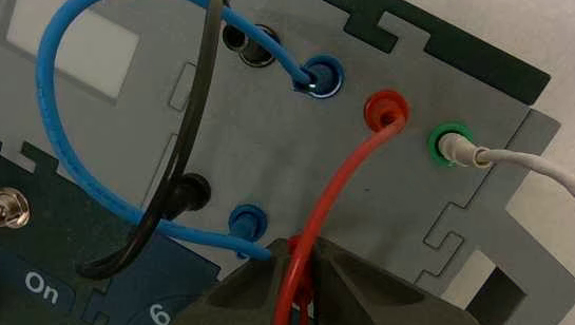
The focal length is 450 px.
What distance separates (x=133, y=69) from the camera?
158 millimetres

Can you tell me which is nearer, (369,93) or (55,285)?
(369,93)

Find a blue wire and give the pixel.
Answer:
(57, 133)

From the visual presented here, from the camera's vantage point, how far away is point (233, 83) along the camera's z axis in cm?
15.3

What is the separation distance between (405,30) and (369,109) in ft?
0.09

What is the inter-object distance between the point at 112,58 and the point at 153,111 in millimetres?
24

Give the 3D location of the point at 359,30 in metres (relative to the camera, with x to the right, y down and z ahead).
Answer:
(0.023, -0.042, 0.143)

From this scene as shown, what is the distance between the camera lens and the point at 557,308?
0.15 meters

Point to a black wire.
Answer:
[185,133]

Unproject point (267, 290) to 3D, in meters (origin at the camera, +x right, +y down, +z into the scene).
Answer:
(-0.004, 0.028, 0.097)

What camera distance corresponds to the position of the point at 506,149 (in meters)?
0.14

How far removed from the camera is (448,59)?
5.53 inches

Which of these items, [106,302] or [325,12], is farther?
[106,302]

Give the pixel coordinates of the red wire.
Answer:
[339,187]

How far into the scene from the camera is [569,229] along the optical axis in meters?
0.23

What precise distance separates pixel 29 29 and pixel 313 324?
150 millimetres

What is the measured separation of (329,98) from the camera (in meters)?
0.15

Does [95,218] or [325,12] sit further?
[95,218]

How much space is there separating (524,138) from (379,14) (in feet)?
0.20

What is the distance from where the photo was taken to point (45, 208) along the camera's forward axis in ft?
0.58
